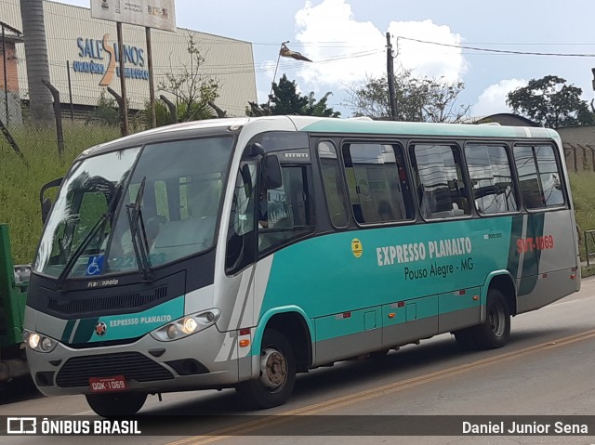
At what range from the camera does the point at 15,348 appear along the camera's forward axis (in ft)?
42.0

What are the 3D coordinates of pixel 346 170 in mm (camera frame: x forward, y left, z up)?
(11648, -554, 591)

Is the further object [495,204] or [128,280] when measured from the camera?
[495,204]

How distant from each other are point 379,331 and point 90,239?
3.60 metres

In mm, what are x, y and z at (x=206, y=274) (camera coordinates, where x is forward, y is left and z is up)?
(9398, 830, -477)

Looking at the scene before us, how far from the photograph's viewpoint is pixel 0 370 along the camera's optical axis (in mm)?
12391

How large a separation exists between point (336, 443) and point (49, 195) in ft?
44.9

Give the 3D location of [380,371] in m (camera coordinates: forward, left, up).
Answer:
(12.84, -1.04, -1.86)

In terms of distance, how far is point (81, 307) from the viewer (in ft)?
31.6

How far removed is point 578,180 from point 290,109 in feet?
48.5

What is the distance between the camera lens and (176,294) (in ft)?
30.7

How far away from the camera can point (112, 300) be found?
9.51 meters

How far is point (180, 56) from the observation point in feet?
210

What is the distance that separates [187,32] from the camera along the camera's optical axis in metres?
63.0

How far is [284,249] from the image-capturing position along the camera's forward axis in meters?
10.4

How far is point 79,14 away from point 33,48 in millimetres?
37206

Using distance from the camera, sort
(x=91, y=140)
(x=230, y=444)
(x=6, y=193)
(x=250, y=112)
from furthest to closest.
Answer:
(x=250, y=112) > (x=91, y=140) > (x=6, y=193) > (x=230, y=444)

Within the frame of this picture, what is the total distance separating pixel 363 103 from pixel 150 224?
151 feet

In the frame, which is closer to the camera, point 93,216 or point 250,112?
point 93,216

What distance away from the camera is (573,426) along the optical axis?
8.30m

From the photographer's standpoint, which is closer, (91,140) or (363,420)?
(363,420)

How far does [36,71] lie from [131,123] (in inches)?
196

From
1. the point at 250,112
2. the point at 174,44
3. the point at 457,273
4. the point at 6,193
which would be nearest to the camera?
the point at 457,273
